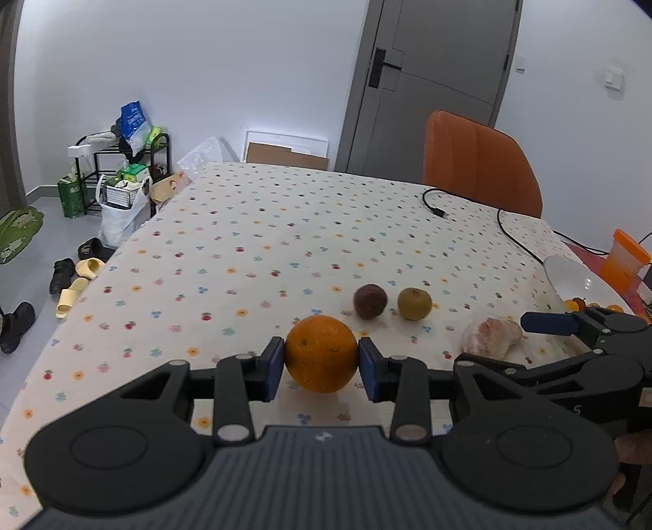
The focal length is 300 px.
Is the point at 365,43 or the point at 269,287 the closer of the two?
the point at 269,287

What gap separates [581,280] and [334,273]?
1.180ft

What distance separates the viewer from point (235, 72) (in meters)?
1.335

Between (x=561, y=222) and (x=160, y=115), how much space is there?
214.9 cm

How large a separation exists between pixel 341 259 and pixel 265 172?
0.239 metres

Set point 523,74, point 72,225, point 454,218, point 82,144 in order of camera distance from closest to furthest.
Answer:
point 454,218
point 523,74
point 82,144
point 72,225

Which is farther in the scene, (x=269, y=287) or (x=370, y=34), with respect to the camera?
(x=370, y=34)

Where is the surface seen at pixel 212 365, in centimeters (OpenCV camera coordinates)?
(-6.8, 5.8, 17.2)

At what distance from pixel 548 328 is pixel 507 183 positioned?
64.4 centimetres

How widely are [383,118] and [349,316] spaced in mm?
1579

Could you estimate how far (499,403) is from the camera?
0.210 feet

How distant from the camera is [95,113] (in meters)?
1.344

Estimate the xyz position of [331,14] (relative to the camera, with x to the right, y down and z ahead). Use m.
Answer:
(0.039, -1.341, 1.156)

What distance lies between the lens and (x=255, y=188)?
0.393 meters

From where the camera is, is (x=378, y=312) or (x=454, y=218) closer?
(x=378, y=312)

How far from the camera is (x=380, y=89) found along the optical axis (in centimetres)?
140.6

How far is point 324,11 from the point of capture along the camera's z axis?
3.759 ft

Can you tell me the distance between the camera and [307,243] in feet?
0.992

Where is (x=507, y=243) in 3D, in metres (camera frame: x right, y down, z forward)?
(0.283, -0.044, 0.406)

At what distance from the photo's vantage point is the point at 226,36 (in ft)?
3.927

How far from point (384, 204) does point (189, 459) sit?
413mm

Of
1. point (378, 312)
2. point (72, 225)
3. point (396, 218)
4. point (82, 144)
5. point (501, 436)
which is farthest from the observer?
point (72, 225)

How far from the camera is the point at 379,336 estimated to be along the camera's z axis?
0.715 ft
